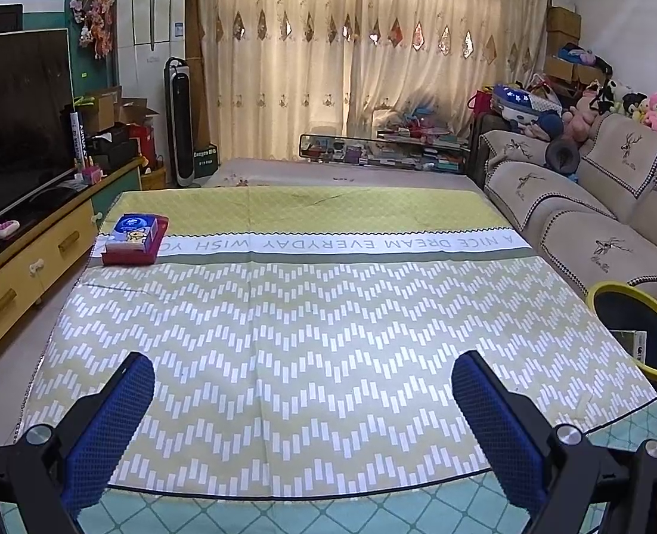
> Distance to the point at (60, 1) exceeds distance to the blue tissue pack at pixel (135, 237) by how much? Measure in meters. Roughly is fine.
1.0
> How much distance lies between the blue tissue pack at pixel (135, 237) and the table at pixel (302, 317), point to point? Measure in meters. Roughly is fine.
0.2
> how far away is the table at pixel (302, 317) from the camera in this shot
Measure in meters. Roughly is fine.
0.3
